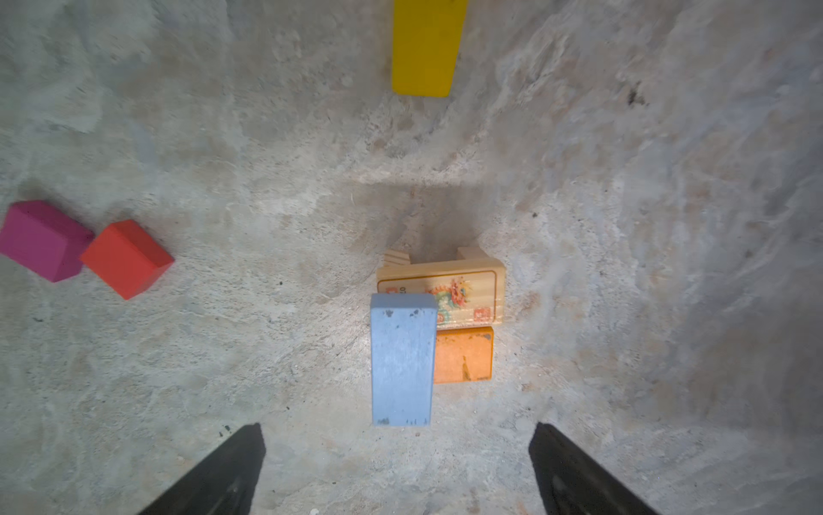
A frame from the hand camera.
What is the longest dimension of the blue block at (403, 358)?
2.5 inches
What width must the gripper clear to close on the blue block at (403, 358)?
1.1 inches
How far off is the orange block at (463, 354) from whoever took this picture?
5.8 inches
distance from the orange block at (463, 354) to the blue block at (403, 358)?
1.4 inches
